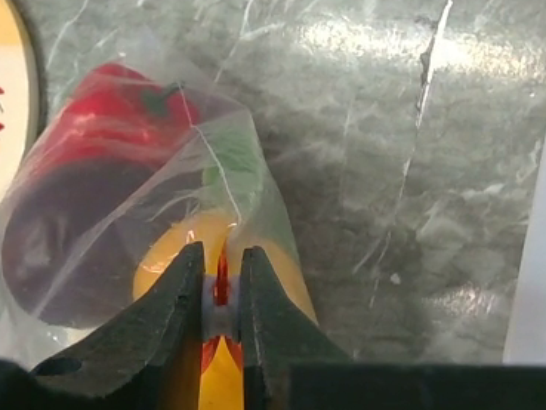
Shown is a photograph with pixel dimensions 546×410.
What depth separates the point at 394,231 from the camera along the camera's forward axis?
0.969 ft

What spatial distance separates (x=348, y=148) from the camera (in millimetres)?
303

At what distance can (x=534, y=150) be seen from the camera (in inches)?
10.14

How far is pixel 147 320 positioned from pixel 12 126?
15.30 inches

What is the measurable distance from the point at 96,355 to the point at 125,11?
1.095 feet

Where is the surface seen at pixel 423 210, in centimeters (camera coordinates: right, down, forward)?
(7.3, 0.3, 28.6)

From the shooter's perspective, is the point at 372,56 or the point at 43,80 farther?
the point at 43,80

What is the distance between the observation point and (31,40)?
16.58 inches

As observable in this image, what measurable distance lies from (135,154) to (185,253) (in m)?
0.129

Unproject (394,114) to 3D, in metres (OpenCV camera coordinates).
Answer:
(0.059, -0.044, 0.288)

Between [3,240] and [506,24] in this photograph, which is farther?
[506,24]

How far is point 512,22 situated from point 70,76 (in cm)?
29.0

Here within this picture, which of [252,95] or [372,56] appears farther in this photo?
[252,95]

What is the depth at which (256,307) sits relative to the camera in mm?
102

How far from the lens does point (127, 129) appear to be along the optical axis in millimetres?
272

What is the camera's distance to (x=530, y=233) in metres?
0.165

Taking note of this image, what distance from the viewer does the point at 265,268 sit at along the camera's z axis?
4.98 inches

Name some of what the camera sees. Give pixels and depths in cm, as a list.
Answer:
- red pepper [107,123]: 27.4 cm
- dark purple ball [61,243]: 23.4 cm
